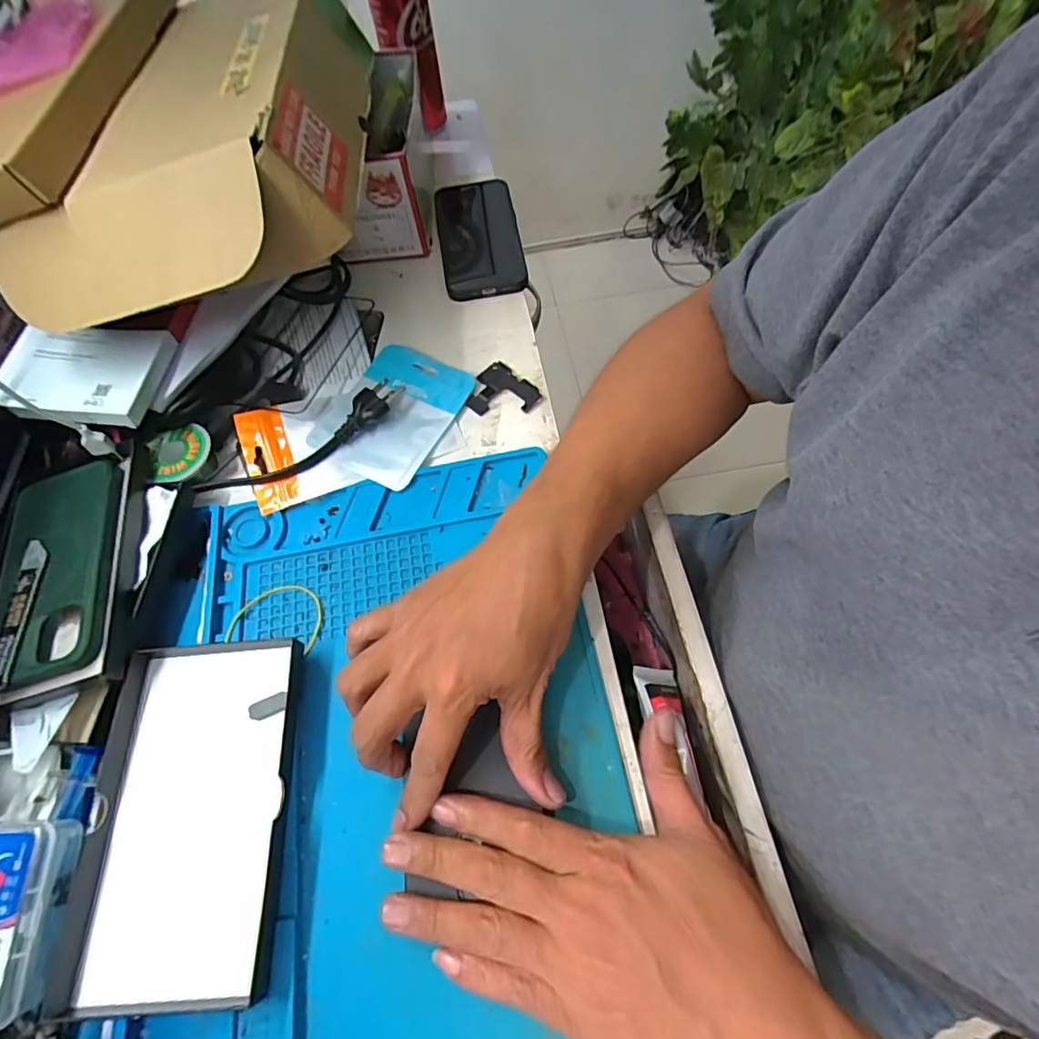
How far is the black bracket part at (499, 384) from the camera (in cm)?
44.0
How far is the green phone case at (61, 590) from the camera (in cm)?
35.3
